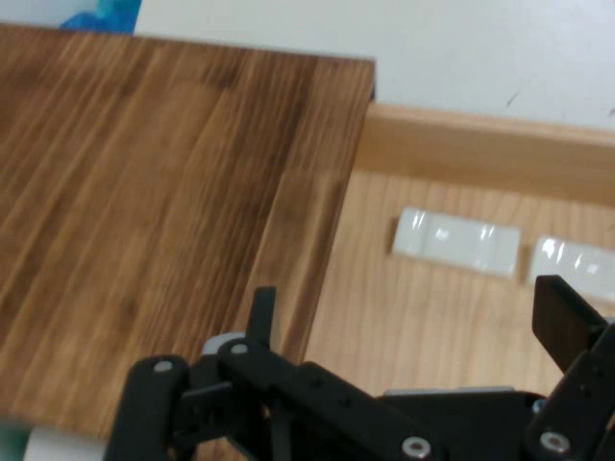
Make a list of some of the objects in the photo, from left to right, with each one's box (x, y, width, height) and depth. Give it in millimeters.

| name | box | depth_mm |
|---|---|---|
| blue plastic bag | [61, 0, 80, 34] | 787 |
| wooden drawer | [306, 105, 309, 289] | 486 |

